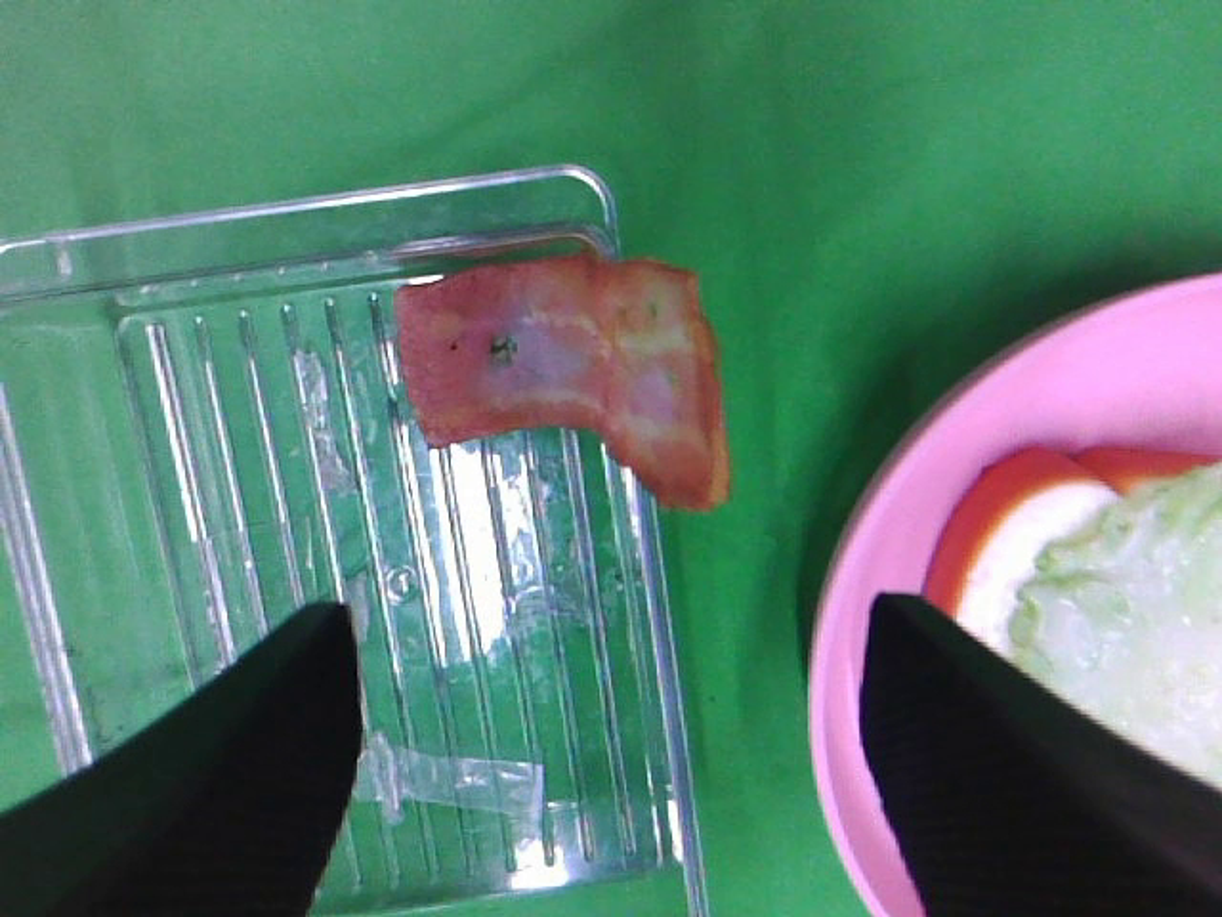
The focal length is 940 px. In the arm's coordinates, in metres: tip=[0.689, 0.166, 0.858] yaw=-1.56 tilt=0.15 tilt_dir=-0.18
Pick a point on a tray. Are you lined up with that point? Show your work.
Tray: pixel (218, 463)
Where the gripper would land: (583, 436)
Error right in the picture: about -0.093 m
Error up in the picture: about -0.009 m
Picture right, in the arm's axes = (cos(yaw), sin(yaw)) = (cos(-1.56), sin(-1.56)) = (0.011, -1.000)
Picture up, in the arm's axes = (-sin(yaw), cos(yaw)) = (1.000, 0.011)
Move = error right * picture right + error up * picture up = -0.093 * (0.011, -1.000) + (-0.009) * (1.000, 0.011) = (-0.010, 0.093) m
Target = tip + move = (0.689, 0.166) + (-0.010, 0.093) = (0.679, 0.259) m
Length of the move = sqrt((-0.010)^2 + 0.093^2) = 0.094 m
Lined up (within 0.02 m)? 0.094 >= 0.02, so no
